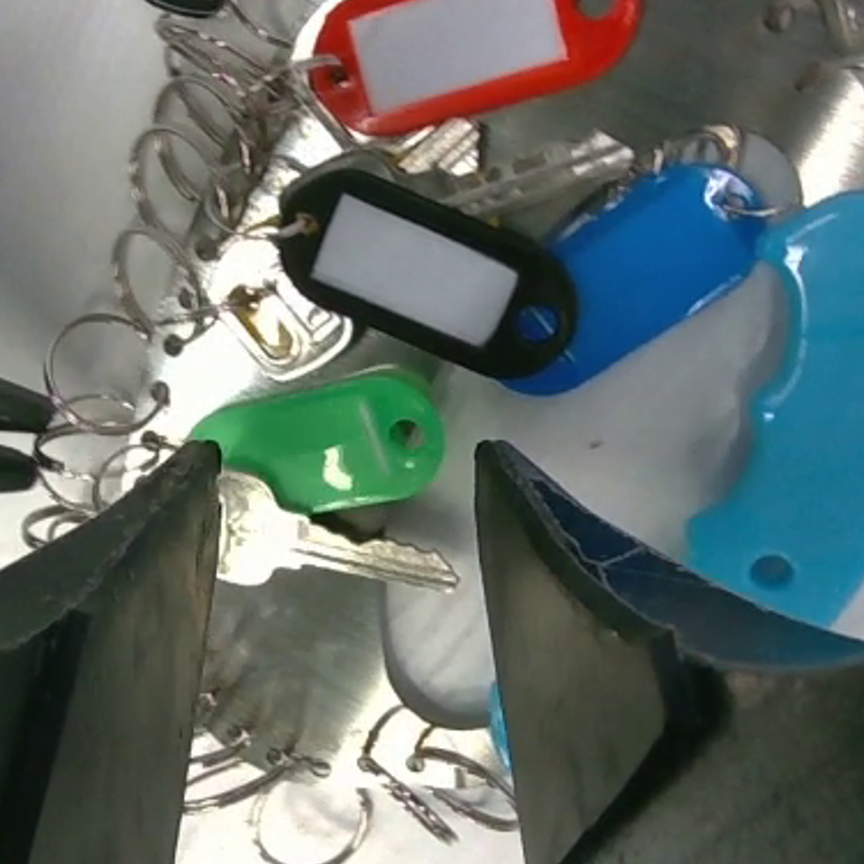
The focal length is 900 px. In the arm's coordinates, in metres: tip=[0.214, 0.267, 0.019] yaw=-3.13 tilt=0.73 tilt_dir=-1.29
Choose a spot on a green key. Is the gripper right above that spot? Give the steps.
Green key: at (351, 443)
Where the gripper would land: (353, 451)
Error right in the image ≈ 0.000 m
Error up in the image ≈ 0.001 m
Image right, in the arm's axes = (cos(yaw), sin(yaw)) = (cos(-3.13), sin(-3.13)) = (-1.000, -0.012)
Image up, in the arm's axes = (-sin(yaw), cos(yaw)) = (0.012, -1.000)
Move = error right × image right + error up × image up = 0.000 × (-1.000, -0.012) + 0.001 × (0.012, -1.000) = (0.000, -0.001) m
Target = tip + move = (0.214, 0.267) + (0.000, -0.001) = (0.214, 0.266) m
Length of the move = √(0.000² + (-0.001)²) = 0.001 m
Lined up (within 0.02 m)? 0.001 < 0.02, so yes
